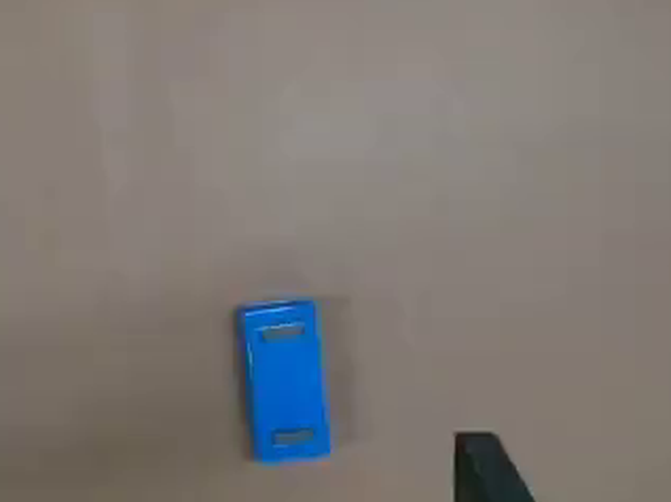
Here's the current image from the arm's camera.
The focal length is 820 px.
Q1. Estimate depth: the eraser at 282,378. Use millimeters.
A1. around 582 mm

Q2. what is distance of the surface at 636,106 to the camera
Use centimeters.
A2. around 63.0 cm

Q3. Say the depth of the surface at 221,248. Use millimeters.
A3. around 606 mm

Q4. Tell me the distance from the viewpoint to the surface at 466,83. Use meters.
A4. around 0.617 m

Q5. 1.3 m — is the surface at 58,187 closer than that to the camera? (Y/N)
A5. Y

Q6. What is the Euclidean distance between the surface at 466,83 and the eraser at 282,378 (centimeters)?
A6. around 25.5 cm

